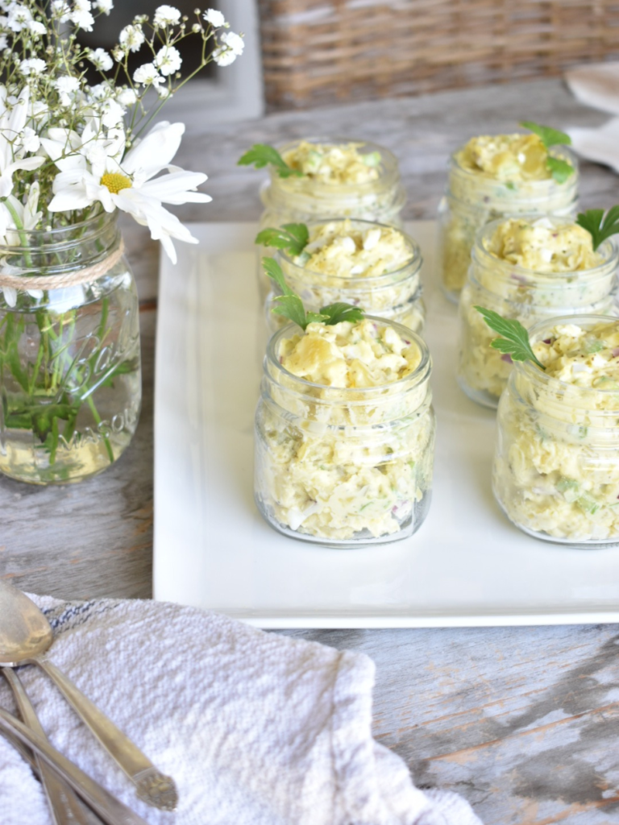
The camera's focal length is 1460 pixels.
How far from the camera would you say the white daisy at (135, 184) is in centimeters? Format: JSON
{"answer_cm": 61.3}
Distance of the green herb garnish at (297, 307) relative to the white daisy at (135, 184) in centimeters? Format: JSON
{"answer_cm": 9.5}
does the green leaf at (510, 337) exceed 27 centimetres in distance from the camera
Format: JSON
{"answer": true}
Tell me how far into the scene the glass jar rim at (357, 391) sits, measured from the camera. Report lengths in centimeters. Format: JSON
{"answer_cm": 62.3}
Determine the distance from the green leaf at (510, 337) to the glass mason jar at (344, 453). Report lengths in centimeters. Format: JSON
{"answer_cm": 9.1}
